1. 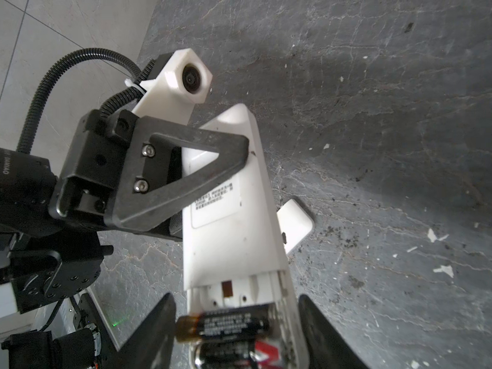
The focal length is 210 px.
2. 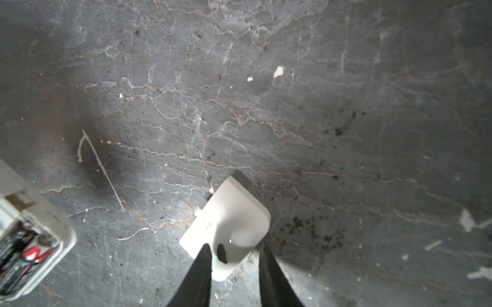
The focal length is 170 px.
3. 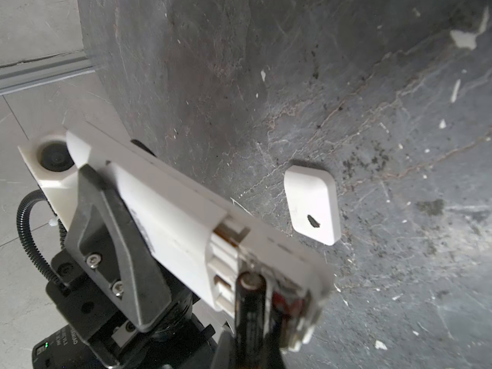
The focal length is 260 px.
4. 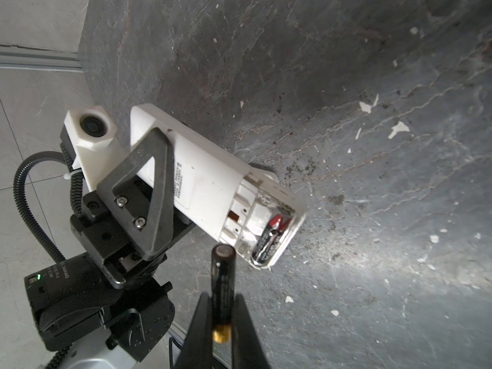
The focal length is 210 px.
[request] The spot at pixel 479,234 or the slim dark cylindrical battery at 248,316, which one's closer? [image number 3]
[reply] slim dark cylindrical battery at 248,316
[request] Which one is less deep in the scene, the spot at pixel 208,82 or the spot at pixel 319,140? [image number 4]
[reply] spot at pixel 319,140
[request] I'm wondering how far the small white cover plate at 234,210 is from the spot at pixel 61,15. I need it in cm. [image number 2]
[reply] 19.5
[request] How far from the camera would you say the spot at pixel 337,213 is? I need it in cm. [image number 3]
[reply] 17.9
